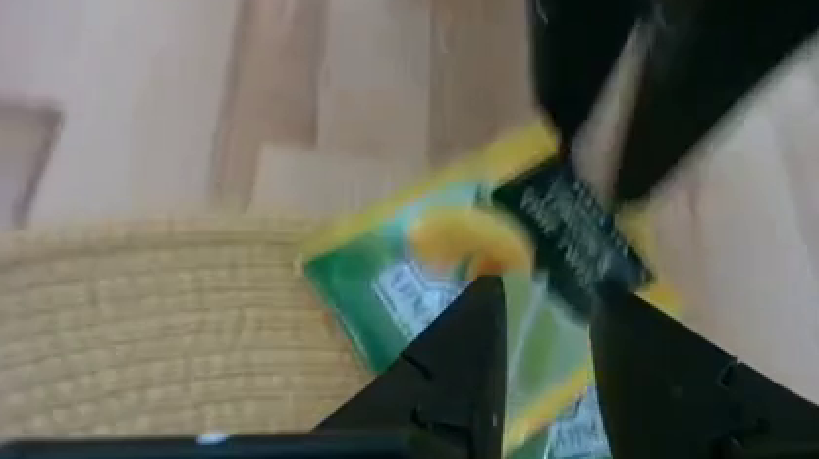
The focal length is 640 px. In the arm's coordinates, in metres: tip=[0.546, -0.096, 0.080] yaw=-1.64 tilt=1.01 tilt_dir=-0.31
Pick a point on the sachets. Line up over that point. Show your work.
Sachets: at (435, 261)
Spot straight below the gripper: (460, 399)
Error right in the image ≈ -0.014 m
Error up in the image ≈ 0.024 m
Image right, in the arm's axes = (cos(yaw), sin(yaw)) = (cos(-1.64), sin(-1.64)) = (-0.069, -0.998)
Image up, in the arm's axes = (-sin(yaw), cos(yaw)) = (0.998, -0.069)
Move = error right * image right + error up * image up = -0.014 * (-0.069, -0.998) + 0.024 * (0.998, -0.069) = (0.025, 0.012) m
New position = tip + move = (0.546, -0.096) + (0.025, 0.012) = (0.571, -0.084) m
Length of the move = sqrt(0.025^2 + 0.012^2) = 0.028 m
Lined up to begin with (within 0.02 m)? 0.028 >= 0.02, so no
